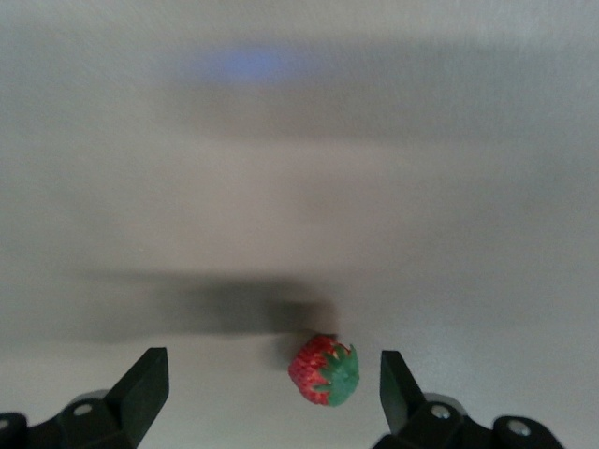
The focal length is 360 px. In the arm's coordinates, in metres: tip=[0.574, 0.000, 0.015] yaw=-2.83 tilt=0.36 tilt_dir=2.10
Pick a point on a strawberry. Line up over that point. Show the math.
Strawberry: at (323, 369)
Where the gripper would land: (276, 326)
Error right in the picture: about 0.021 m
Error up in the picture: about -0.008 m
Picture right, in the arm's axes = (cos(yaw), sin(yaw)) = (cos(-2.83), sin(-2.83)) = (-0.952, -0.307)
Picture up, in the arm's axes = (-sin(yaw), cos(yaw)) = (0.307, -0.952)
Move = error right * picture right + error up * picture up = 0.021 * (-0.952, -0.307) + (-0.008) * (0.307, -0.952) = (-0.022, 0.001) m
Target = tip + move = (0.574, 0.000) + (-0.022, 0.001) = (0.552, 0.001) m
Length of the move = sqrt((-0.022)^2 + 0.001^2) = 0.022 m
Lined up already (within 0.02 m)? 0.022 >= 0.02, so no
